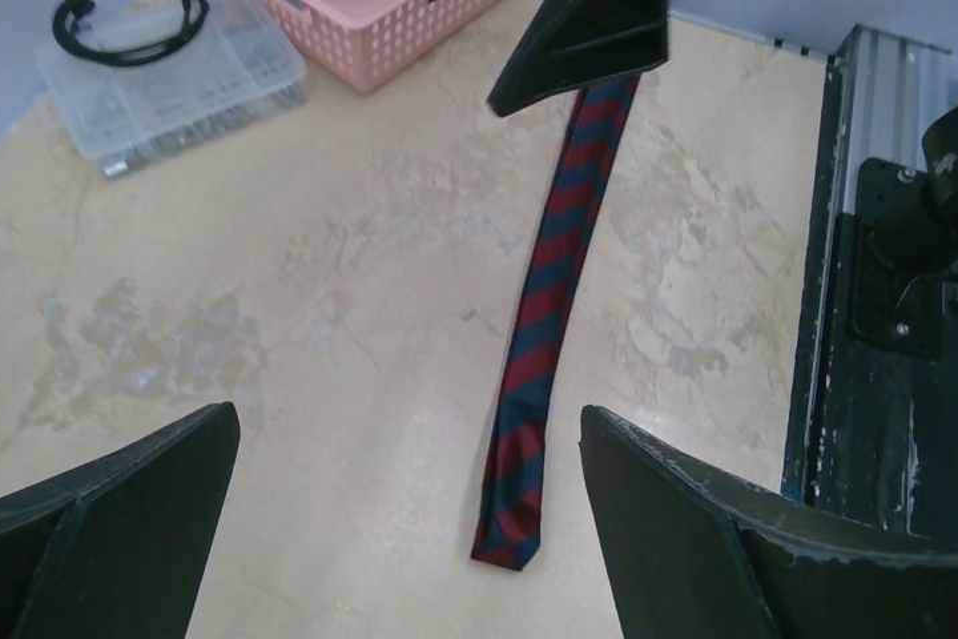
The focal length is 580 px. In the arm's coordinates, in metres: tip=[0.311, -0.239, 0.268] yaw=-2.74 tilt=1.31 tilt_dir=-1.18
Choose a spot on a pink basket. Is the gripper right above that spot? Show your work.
Pink basket: pixel (366, 36)
Where the gripper would land: (409, 536)
Error right in the picture ~ -0.045 m
Error up in the picture ~ 0.388 m
Picture right, in the arm's axes = (cos(yaw), sin(yaw)) = (cos(-2.74), sin(-2.74)) = (-0.920, -0.391)
Picture up, in the arm's axes = (-sin(yaw), cos(yaw)) = (0.391, -0.920)
Move = error right * picture right + error up * picture up = -0.045 * (-0.920, -0.391) + 0.388 * (0.391, -0.920) = (0.193, -0.339) m
New position = tip + move = (0.311, -0.239) + (0.193, -0.339) = (0.504, -0.578) m
Length of the move = sqrt(0.193**2 + (-0.339)**2) = 0.390 m
Lined up (within 0.02 m)? 0.390 >= 0.02, so no
